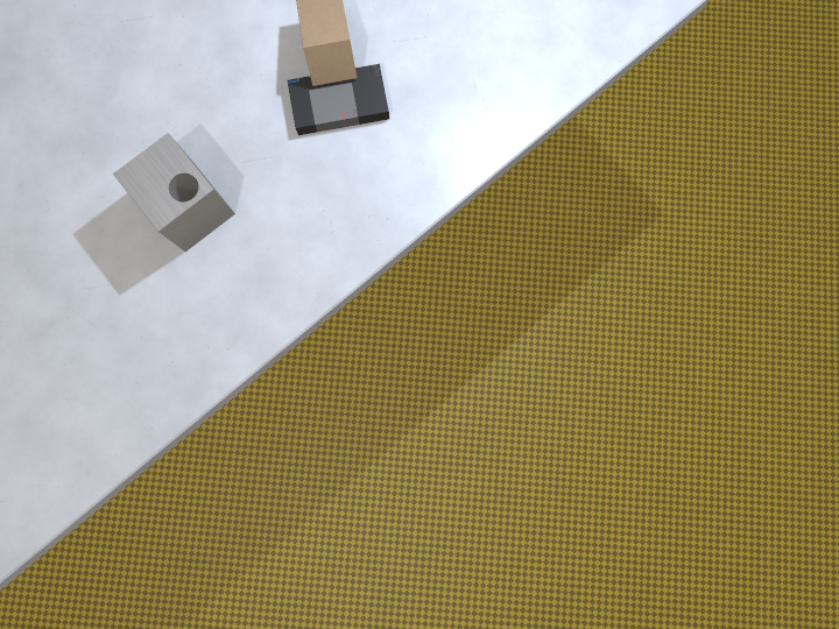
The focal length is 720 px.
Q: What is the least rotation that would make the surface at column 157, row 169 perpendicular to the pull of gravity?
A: 0°
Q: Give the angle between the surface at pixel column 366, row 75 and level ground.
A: 0°
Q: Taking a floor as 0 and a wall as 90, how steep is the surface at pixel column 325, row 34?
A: 20°
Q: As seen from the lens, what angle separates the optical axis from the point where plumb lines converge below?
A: 9°
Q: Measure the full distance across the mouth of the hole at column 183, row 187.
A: 0.028 meters
